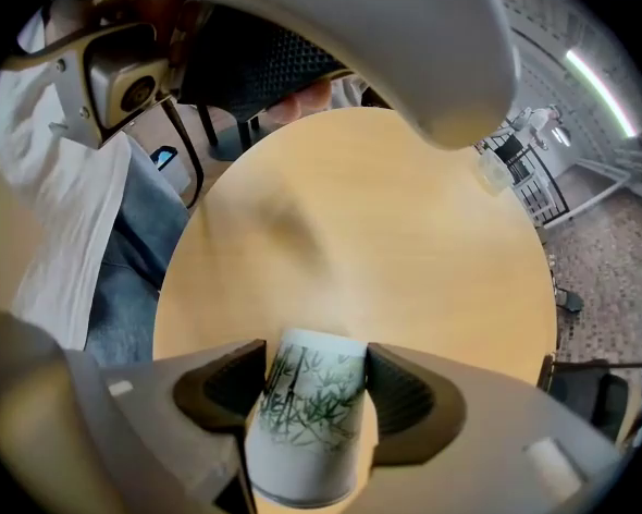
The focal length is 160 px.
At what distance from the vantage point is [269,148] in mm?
207

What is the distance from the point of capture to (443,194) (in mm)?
244

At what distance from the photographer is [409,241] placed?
19.1 cm

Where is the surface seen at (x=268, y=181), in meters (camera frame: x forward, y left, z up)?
(0.185, 0.064, 0.093)

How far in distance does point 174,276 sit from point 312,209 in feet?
0.54

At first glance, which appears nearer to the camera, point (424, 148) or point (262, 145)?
point (262, 145)

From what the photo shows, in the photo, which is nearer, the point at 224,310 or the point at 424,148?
the point at 224,310

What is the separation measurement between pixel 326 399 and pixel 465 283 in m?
0.24

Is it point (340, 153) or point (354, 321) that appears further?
point (340, 153)

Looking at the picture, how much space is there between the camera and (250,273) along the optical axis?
0.15 m

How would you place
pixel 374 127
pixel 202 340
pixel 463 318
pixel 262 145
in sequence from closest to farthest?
pixel 202 340 < pixel 463 318 < pixel 262 145 < pixel 374 127

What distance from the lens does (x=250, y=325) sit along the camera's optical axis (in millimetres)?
131

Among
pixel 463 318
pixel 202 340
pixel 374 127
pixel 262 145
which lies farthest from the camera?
pixel 374 127

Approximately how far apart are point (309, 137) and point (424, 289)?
0.897 ft

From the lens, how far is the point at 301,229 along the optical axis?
0.17 meters

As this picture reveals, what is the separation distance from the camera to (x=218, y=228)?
0.508 feet

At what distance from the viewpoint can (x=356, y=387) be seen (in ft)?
0.22

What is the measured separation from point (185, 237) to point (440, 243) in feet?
1.04

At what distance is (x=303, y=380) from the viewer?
6.4 centimetres

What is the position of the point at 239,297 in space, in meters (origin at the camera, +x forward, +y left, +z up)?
(0.137, 0.074, -0.037)

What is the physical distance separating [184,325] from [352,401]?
152mm

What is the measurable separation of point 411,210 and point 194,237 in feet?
0.90

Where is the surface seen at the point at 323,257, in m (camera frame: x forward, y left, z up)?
(0.164, -0.003, -0.001)
